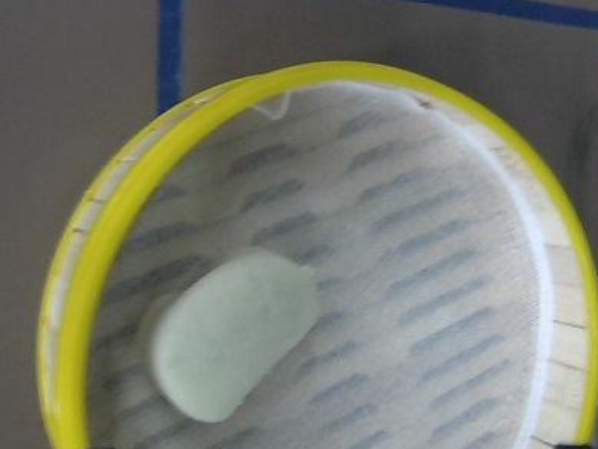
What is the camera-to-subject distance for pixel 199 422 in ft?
0.901

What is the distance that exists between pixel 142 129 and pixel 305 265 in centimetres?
8.4

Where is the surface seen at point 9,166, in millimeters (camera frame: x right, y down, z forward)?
(-108, -22, 262)

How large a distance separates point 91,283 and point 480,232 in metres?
0.166

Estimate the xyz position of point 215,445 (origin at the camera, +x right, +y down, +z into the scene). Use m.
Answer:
(-0.033, 0.086, 0.280)

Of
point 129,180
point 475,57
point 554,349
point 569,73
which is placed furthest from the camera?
point 569,73

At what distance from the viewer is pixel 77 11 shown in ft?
0.884

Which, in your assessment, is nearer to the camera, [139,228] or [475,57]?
[139,228]

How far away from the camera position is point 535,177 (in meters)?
0.284

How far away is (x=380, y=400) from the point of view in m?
0.309

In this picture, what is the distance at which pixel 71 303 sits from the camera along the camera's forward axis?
0.214 m

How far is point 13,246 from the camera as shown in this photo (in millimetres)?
264

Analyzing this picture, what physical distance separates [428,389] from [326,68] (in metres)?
0.152

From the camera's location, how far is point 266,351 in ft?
0.854

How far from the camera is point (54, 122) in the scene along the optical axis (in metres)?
0.268

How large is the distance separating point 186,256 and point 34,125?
2.98 inches

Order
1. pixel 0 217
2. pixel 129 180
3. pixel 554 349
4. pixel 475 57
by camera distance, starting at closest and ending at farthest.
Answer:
pixel 129 180 → pixel 0 217 → pixel 554 349 → pixel 475 57

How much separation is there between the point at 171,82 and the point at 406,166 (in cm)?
10.2

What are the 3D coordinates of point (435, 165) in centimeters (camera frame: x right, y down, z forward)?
(5.6, -2.4, 29.1)

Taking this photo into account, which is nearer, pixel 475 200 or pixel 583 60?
pixel 475 200

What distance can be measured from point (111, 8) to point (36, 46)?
33 mm

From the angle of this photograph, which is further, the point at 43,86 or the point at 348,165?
the point at 348,165

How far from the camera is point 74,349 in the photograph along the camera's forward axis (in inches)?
8.40
